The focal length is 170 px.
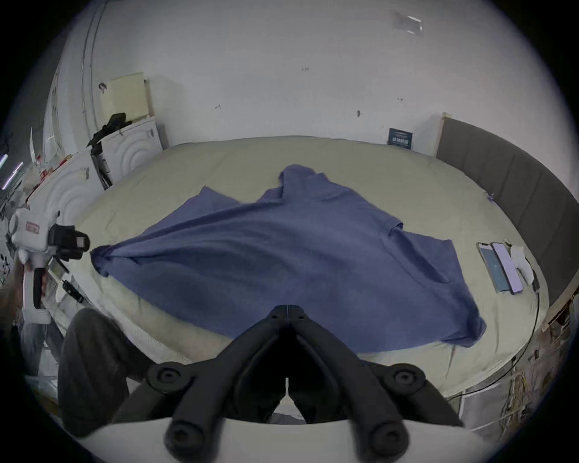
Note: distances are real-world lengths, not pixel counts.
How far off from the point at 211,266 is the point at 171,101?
62.99 inches

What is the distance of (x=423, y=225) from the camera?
12.02 inches

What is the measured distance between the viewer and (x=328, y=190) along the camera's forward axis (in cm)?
39.1

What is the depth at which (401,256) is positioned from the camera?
0.249 m

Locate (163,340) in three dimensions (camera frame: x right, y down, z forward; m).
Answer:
(-0.171, 0.147, 0.160)

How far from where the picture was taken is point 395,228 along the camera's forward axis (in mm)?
293

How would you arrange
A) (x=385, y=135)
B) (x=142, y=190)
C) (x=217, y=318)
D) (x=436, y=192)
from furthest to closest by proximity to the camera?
1. (x=385, y=135)
2. (x=142, y=190)
3. (x=436, y=192)
4. (x=217, y=318)

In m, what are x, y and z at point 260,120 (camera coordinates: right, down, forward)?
(-0.202, -0.766, 1.008)

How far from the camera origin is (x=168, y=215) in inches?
13.80

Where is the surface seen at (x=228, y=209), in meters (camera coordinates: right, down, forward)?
(-0.124, -0.046, 0.332)

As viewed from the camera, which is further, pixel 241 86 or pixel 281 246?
pixel 241 86

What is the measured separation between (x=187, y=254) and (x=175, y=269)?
0.035 meters

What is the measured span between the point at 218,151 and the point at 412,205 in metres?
0.851

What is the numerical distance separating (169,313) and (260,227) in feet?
0.675

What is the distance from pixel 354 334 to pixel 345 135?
3.740 feet

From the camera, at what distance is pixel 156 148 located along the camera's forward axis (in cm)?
105.6

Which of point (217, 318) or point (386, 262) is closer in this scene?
point (217, 318)

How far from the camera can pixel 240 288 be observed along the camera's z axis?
22.0cm

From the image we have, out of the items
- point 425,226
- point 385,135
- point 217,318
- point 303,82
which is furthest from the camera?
point 385,135

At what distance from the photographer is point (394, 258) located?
0.249 m

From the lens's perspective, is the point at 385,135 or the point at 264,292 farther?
the point at 385,135

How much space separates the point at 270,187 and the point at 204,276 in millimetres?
273

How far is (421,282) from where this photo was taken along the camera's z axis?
210 mm
